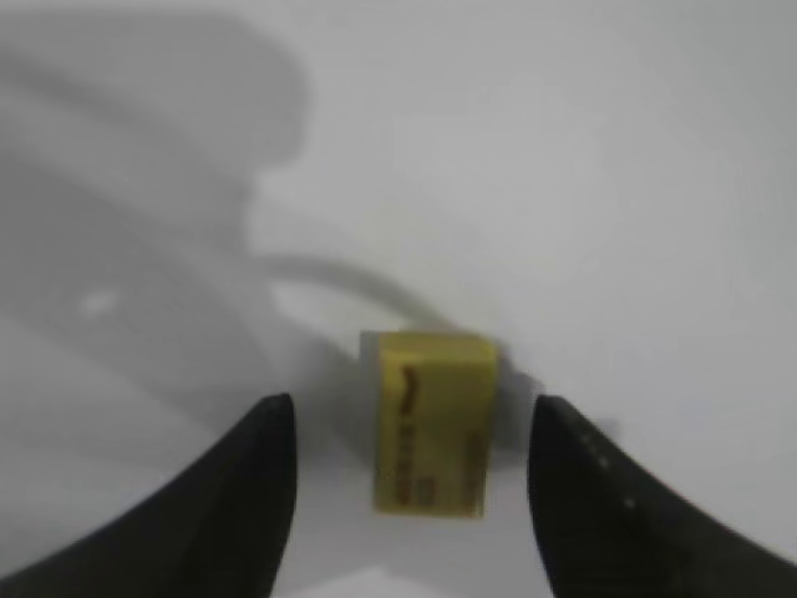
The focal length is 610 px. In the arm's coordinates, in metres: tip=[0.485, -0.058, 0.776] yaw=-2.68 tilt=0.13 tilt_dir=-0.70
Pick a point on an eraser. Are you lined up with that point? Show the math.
Eraser: pixel (432, 419)
Going straight down, the gripper lands at: (413, 457)
Gap right in the picture ≈ 0.004 m
Gap up in the picture ≈ 0.012 m
Picture right, in the arm's axes = (cos(yaw), sin(yaw)) = (cos(-2.68), sin(-2.68)) = (-0.895, -0.445)
Picture up, in the arm's axes = (-sin(yaw), cos(yaw)) = (0.445, -0.895)
Move = gap right × picture right + gap up × picture up = 0.004 × (-0.895, -0.445) + 0.012 × (0.445, -0.895) = (0.002, -0.013) m
Target = tip + move = (0.485, -0.058) + (0.002, -0.013) = (0.487, -0.071) m
Distance to move = √(0.002² + (-0.013)²) = 0.013 m
Lined up (within 0.02 m)? 0.013 < 0.02, so yes
